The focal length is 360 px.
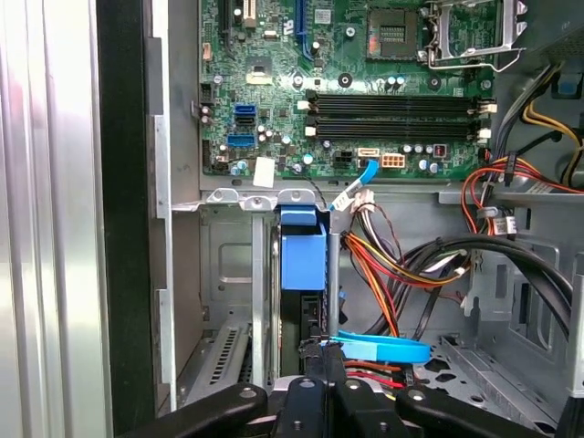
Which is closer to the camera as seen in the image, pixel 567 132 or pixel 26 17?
pixel 567 132

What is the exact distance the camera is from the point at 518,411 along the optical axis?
0.22m

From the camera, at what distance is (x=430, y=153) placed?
30.5 centimetres

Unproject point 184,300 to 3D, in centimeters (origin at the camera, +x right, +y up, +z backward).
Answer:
(-7.9, -5.7, -26.5)

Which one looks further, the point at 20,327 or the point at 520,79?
the point at 20,327

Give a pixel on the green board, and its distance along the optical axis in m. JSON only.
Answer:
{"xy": [365, 100], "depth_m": 0.299}

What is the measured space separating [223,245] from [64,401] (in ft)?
0.71

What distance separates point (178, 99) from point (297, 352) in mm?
189

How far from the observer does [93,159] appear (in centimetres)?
32.2

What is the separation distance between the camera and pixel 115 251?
15.4 centimetres

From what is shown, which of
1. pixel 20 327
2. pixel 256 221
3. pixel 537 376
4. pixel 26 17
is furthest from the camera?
pixel 20 327

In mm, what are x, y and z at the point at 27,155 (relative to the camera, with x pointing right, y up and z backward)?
(-238, 61, -321)

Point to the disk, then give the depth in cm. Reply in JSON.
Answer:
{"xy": [303, 315], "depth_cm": 17.9}

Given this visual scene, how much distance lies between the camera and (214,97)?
0.30 metres

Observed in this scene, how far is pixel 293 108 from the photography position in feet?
1.00

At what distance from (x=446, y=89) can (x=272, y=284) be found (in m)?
0.24

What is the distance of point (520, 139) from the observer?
319 mm

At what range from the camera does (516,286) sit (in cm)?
32.5

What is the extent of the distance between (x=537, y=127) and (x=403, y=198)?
13.4cm
